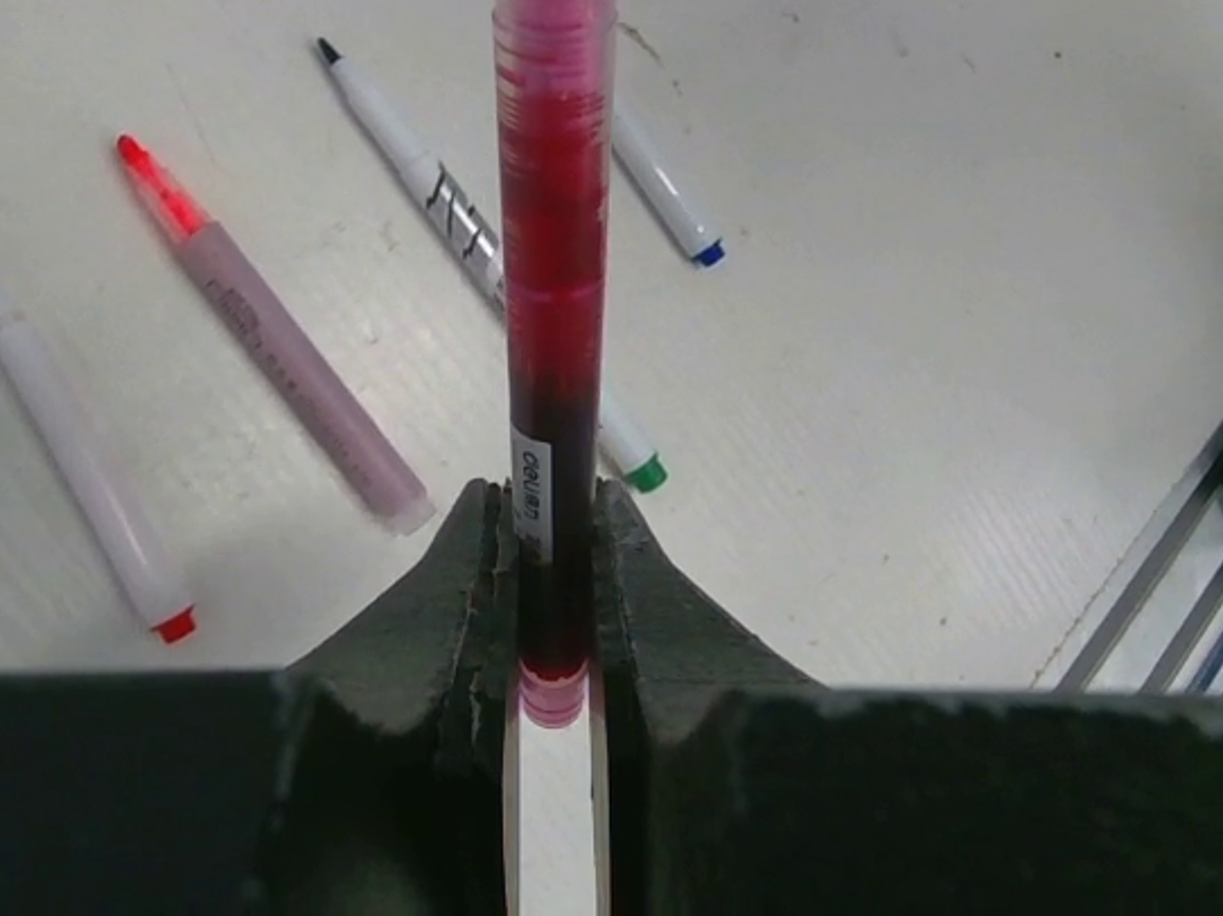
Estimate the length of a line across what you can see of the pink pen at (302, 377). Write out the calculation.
Real size ≈ 10.6 cm
Edge pixels: (120, 141), (418, 526)
Apparent size = √((418 − 120)² + (526 − 141)²) = 487 px
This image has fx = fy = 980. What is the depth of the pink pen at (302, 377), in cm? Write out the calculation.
Distance = focal length × real size ÷ apparent size = 980 × 10.6 ÷ 487 = 21.3 cm
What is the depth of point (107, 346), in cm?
20.7
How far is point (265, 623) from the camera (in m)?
0.214
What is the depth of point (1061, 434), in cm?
32.9
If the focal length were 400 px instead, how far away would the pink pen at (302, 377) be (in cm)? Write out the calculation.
Distance = focal length × real size ÷ apparent size = 400 × 10.6 ÷ 487 = 8.7 cm
